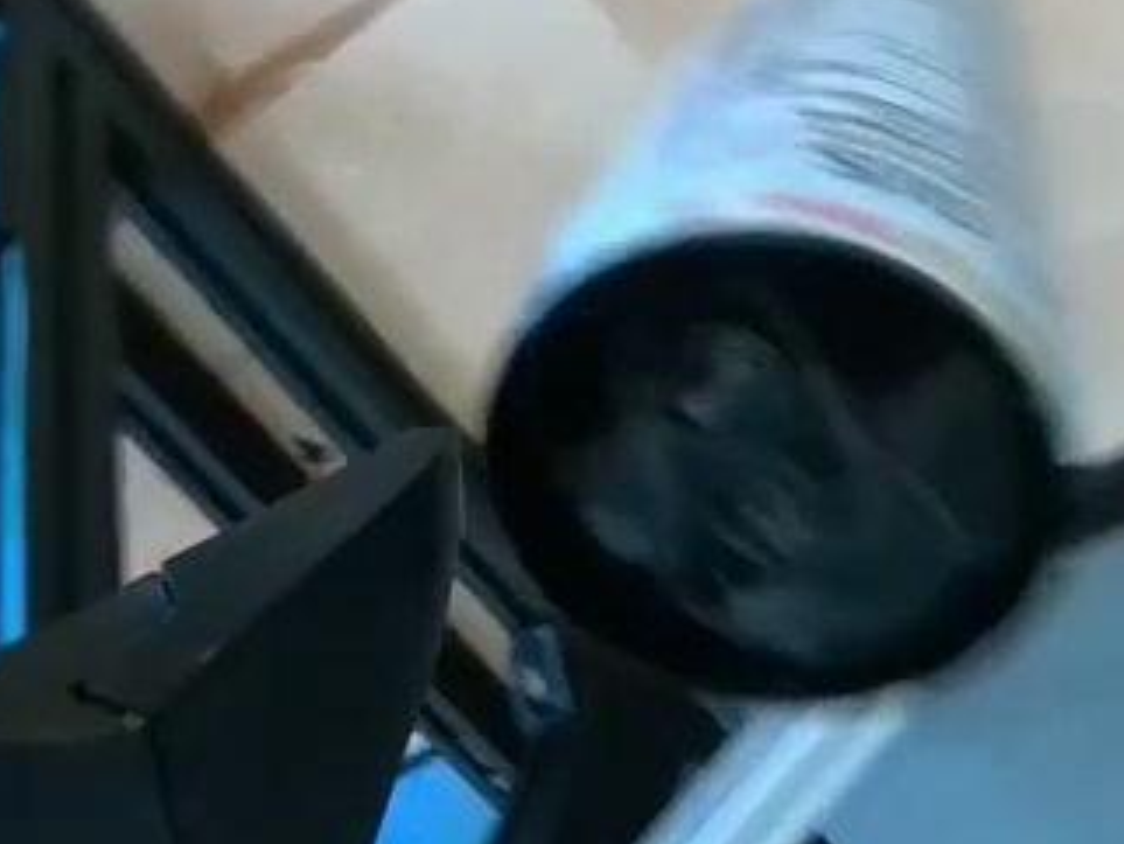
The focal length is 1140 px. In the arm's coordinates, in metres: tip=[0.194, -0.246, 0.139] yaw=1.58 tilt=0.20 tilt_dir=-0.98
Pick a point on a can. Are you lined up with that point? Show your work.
Can: at (814, 309)
Spot straight below the gripper: (823, 481)
Offset right in the picture ≈ -0.001 m
Offset up in the picture ≈ 0.020 m
Picture right, in the arm's axes = (cos(yaw), sin(yaw)) = (cos(1.58), sin(1.58)) = (-0.009, 1.000)
Picture up, in the arm's axes = (-sin(yaw), cos(yaw)) = (-1.000, -0.009)
Move = offset right · picture right + offset up · picture up = -0.001 · (-0.009, 1.000) + 0.020 · (-1.000, -0.009) = (-0.020, -0.001) m
New position = tip + move = (0.194, -0.246) + (-0.020, -0.001) = (0.174, -0.247) m
Distance to move = √((-0.020)² + (-0.001)²) = 0.02002 m
Lined up (within 0.02 m)? 0.02002 ≥ 0.02, so no
